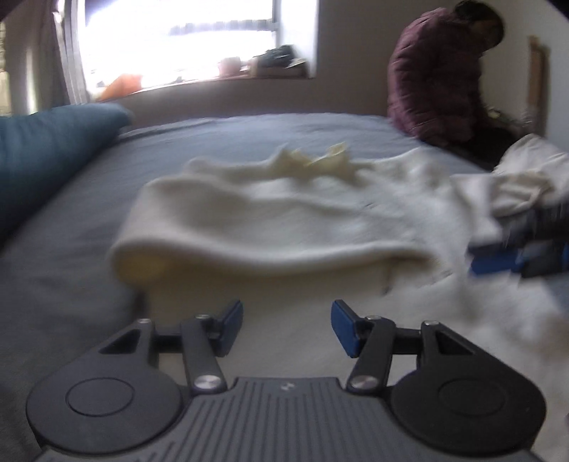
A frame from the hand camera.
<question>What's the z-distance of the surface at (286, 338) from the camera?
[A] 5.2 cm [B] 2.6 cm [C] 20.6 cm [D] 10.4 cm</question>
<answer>C</answer>
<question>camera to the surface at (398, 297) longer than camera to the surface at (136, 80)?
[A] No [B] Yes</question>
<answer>A</answer>
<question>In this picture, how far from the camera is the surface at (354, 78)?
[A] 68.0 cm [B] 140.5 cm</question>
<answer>B</answer>
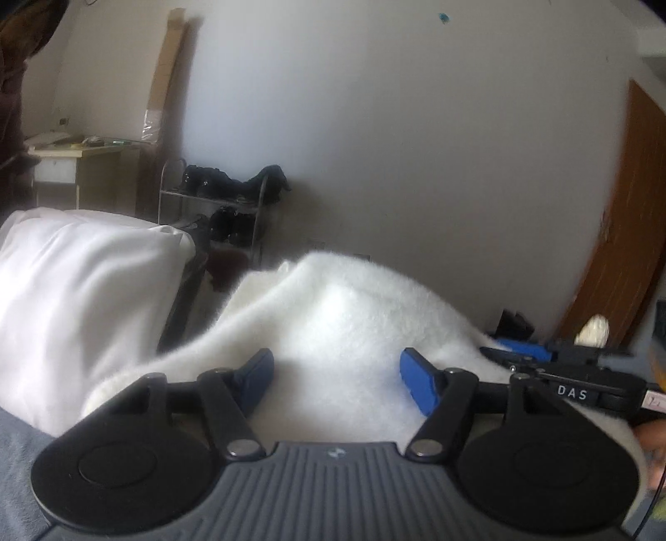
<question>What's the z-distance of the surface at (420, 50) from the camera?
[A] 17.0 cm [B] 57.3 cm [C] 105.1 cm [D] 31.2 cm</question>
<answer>C</answer>
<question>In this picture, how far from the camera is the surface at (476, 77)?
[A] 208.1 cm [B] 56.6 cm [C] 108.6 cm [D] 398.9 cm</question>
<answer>C</answer>
